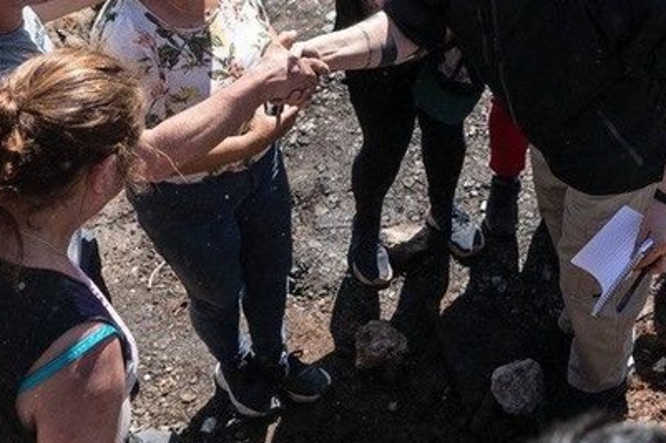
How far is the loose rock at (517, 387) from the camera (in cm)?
308.0
